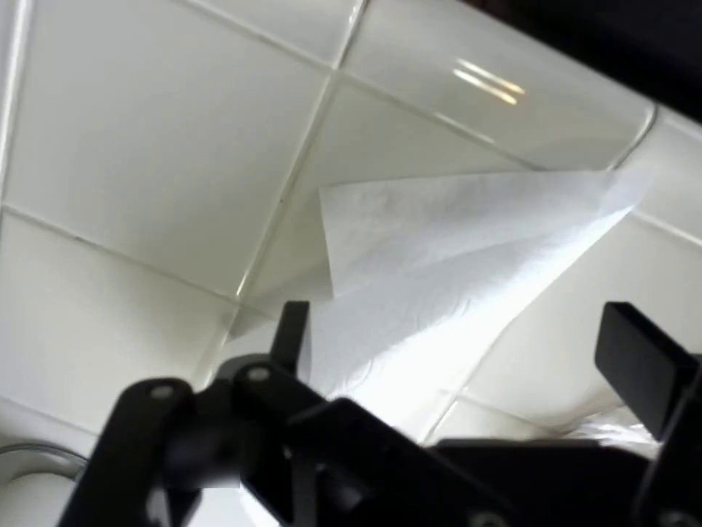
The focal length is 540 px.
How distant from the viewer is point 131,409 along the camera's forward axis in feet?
0.334

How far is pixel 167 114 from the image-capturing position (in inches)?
11.40

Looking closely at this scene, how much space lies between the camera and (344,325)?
33.5cm

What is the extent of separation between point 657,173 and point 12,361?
42.3 cm

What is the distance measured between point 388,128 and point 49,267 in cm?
22.9

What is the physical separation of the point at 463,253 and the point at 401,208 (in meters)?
0.045

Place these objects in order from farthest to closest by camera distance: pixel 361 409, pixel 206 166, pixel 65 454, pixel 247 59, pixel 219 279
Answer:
pixel 65 454, pixel 219 279, pixel 206 166, pixel 247 59, pixel 361 409

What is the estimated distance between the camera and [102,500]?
0.264ft

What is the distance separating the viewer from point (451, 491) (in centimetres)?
7.3

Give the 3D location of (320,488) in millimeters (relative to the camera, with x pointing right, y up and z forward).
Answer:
(-6, -41, 98)

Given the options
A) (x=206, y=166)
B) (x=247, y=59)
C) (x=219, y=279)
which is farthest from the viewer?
(x=219, y=279)

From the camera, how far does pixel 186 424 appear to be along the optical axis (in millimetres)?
103

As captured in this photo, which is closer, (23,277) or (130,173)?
(130,173)

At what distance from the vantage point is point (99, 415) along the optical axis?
1.282ft

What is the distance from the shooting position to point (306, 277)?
1.070ft

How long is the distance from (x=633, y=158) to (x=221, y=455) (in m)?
0.259

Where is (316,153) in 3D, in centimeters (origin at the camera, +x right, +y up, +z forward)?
(-1.8, 6.0, 29.2)

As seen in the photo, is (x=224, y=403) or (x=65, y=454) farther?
(x=65, y=454)

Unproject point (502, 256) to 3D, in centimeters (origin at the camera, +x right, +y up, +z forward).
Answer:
(8.6, 0.4, 30.2)

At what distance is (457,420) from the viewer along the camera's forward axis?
36.5 cm

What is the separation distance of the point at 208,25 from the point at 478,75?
5.39 inches

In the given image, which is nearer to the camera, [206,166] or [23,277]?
[206,166]

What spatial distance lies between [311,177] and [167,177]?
0.083 meters
